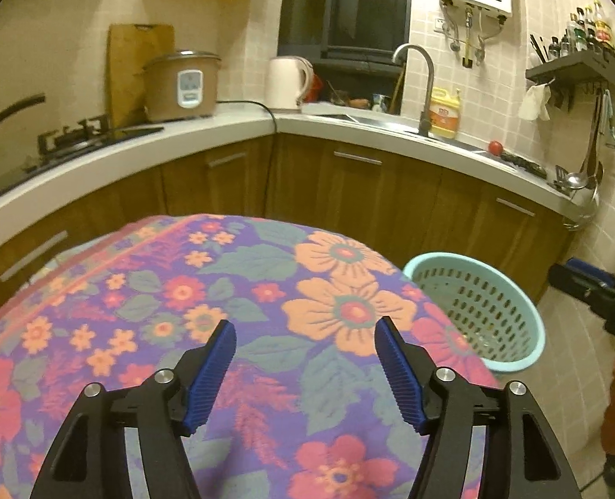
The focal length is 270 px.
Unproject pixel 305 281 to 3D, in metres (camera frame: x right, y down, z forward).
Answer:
(-0.002, 0.033, 0.274)

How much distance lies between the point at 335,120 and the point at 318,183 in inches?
8.47

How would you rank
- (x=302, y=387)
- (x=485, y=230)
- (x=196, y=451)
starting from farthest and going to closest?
(x=485, y=230) > (x=302, y=387) > (x=196, y=451)

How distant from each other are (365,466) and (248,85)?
55.08 inches

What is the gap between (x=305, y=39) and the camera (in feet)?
3.76

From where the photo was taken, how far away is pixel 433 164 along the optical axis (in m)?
0.66

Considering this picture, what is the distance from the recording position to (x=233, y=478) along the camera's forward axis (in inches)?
4.44

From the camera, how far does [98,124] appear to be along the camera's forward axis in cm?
49.5

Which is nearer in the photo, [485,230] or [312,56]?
[485,230]

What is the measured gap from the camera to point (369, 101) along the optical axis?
1.17 meters

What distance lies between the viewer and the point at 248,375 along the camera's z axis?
0.18m

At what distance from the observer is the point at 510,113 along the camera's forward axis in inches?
33.35

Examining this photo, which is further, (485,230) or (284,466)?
(485,230)

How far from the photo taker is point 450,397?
0.06 m

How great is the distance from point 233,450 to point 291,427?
43 mm

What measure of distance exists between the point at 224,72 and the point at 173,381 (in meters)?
1.43

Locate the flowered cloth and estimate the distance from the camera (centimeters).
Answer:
(262,316), 23.1 centimeters

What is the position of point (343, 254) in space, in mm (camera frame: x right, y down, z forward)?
(43, 5, 318)
